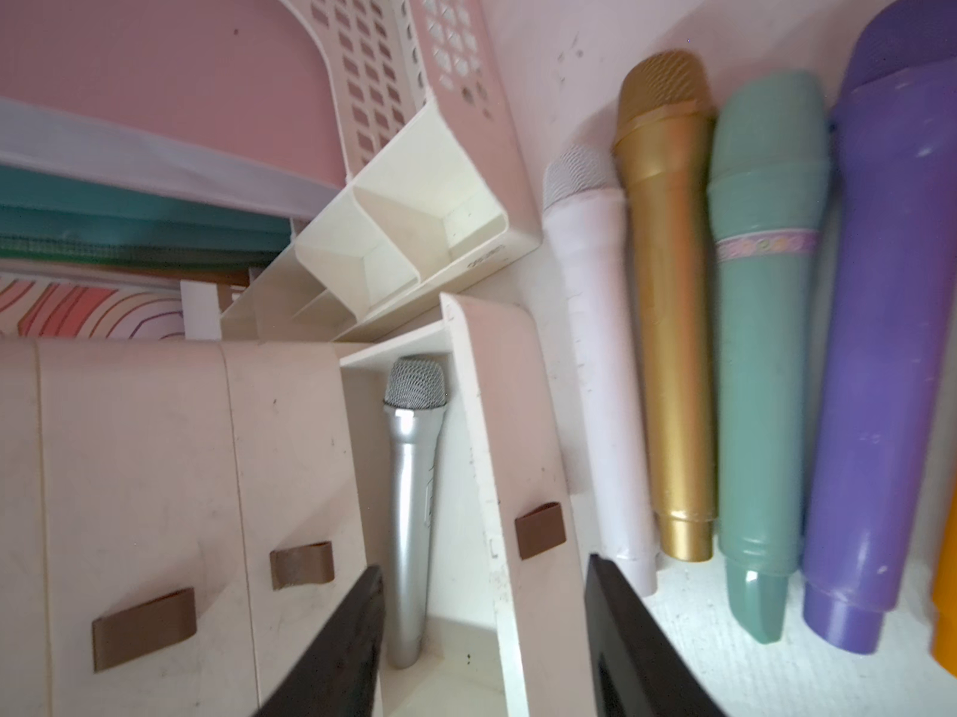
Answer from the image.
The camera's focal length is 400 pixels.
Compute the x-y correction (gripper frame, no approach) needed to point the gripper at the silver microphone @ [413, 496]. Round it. Left: 6 centimeters; down: 15 centimeters
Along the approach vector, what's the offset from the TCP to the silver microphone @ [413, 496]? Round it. 18 centimeters
